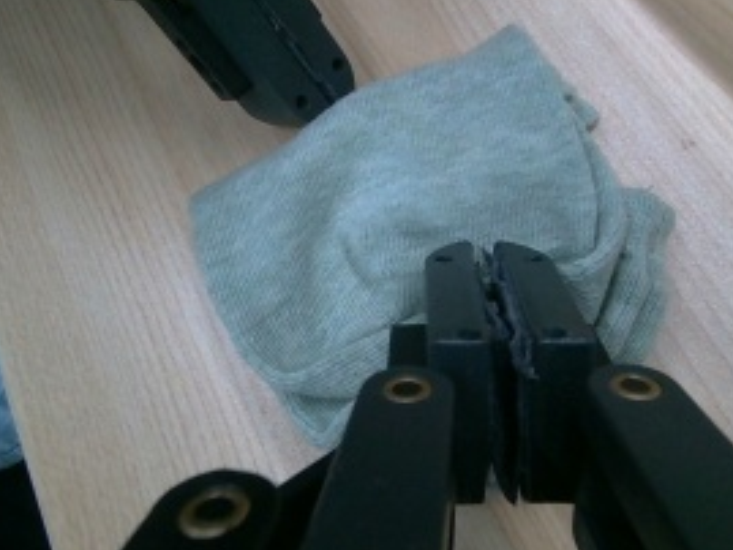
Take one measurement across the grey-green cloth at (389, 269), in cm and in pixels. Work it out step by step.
Physical size ≈ 7.2 cm
Endpoints: (232, 334), (613, 177)
Apparent size = √((613 − 232)² + (334 − 177)²) = 412 px
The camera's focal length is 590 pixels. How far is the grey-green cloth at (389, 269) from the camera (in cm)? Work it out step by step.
Distance = focal length × physical size ÷ apparent size = 590 × 7.2 ÷ 412 = 10.3 cm
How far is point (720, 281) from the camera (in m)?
0.118
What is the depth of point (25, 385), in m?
0.133
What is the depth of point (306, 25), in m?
0.125
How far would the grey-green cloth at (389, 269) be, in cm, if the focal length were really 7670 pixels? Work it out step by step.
Distance = focal length × physical size ÷ apparent size = 7670 × 7.2 ÷ 412 = 134.0 cm
